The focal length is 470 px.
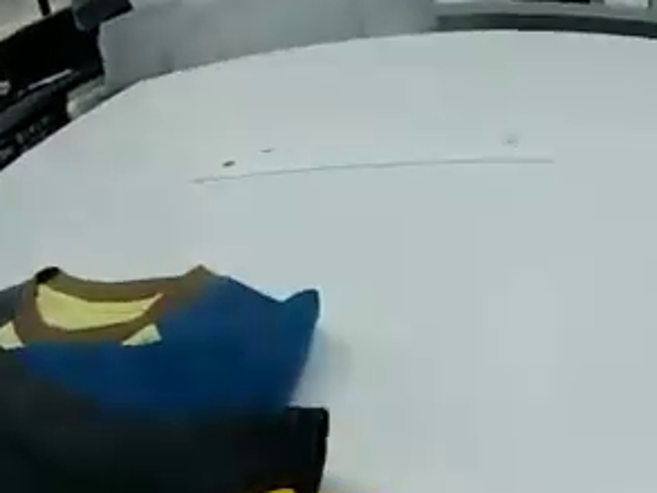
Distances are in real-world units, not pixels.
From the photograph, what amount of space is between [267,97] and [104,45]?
197.7cm

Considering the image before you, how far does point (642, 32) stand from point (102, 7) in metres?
2.801

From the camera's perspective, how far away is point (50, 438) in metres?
0.158

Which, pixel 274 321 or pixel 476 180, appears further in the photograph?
pixel 476 180

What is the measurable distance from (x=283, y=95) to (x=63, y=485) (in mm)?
510

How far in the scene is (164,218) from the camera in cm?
32.9

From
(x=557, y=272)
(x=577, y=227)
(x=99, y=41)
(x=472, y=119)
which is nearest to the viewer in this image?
(x=557, y=272)

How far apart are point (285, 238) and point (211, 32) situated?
3.023 ft

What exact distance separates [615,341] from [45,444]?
0.778 ft

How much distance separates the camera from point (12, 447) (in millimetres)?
156

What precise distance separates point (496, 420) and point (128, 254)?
0.800 feet

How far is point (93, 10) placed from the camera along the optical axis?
6.664 ft

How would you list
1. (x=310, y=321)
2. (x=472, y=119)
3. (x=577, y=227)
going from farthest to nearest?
1. (x=472, y=119)
2. (x=577, y=227)
3. (x=310, y=321)

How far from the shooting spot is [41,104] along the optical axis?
6.236ft

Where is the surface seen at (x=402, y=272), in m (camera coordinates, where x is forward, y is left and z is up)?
(0.230, -0.036, -0.012)

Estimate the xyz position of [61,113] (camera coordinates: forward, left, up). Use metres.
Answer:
(2.025, 1.309, 0.691)

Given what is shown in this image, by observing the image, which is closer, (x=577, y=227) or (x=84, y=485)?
(x=84, y=485)

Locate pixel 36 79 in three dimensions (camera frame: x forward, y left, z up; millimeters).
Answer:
(2604, 1923, 1169)

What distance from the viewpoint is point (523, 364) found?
169 millimetres

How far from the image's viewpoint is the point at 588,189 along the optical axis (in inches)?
10.60

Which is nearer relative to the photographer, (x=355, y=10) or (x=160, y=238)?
(x=160, y=238)

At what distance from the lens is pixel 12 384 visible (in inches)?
7.52

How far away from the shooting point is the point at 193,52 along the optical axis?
1.035 metres
